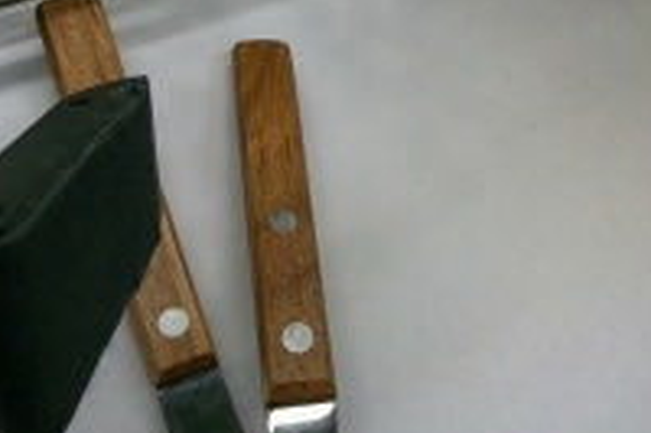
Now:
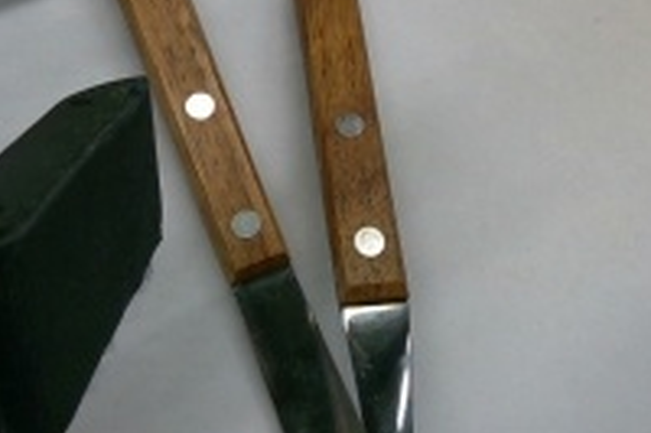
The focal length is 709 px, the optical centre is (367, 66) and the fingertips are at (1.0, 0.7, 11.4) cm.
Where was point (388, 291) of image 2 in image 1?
[315, 389]
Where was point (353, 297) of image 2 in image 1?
[278, 396]
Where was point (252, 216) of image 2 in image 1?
[180, 314]
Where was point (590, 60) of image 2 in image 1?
[528, 163]
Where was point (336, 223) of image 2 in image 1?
[265, 319]
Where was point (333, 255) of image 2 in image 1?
[261, 356]
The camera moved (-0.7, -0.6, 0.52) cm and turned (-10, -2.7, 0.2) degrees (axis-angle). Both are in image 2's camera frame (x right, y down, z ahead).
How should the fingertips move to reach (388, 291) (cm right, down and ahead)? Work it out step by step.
Match in image 1: (315, 389)
Lens distortion: small
Corrected for the turn = (315, 389) rotated by (10, 2.7, -0.2) degrees = (352, 249)
Shift in y = 249 − 291 = -42 px
Pixels from centre = 249 − 66 = 183 px
Depth = (focal length × move down − pixels from centre × move ahead) ÷ shift = (709 × (-0.6) − 183 × 0.52) ÷ (-42) = (-425.4 − 95.16) ÷ (-42) = -520.56 ÷ (-42) = 12.4 cm
Right of the camera = (x − centre x) × depth ÷ focal length = (388 − 367) × 12.4 ÷ 709 = 0.4 cm
Down from the camera = (y − centre y) × depth ÷ focal length = (291 − 66) × 12.4 ÷ 709 = 3.9 cm
From the fingertips = (right, down, depth) − fingertips = (0.4, 3.9, 12.4) − (1.0, 0.7, 11.4) = (-0.6, 3.2, 1.0) cm
Would closing now pinch that exact spot? no
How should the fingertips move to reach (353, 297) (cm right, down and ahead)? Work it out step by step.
Match in image 1: (278, 396)
Lens distortion: small
Corrected for the turn = (278, 396) rotated by (10, 2.7, -0.2) degrees = (317, 255)
Shift in y = 255 − 297 = -42 px
Pixels from centre = 255 − 66 = 189 px
Depth = (focal length × move down − pixels from centre × move ahead) ÷ shift = (709 × (-0.6) − 189 × 0.52) ÷ (-42) = (-425.4 − 98.28) ÷ (-42) = -523.68 ÷ (-42) = 12.5 cm
Right of the camera = (x − centre x) × depth ÷ focal length = (353 − 367) × 12.5 ÷ 709 = -0.2 cm
Down from the camera = (y − centre y) × depth ÷ focal length = (297 − 66) × 12.5 ÷ 709 = 4.1 cm
From the fingertips = (right, down, depth) − fingertips = (-0.2, 4.1, 12.5) − (1.0, 0.7, 11.4) = (-1.2, 3.4, 1.1) cm
Would closing now pinch that exact spot? no
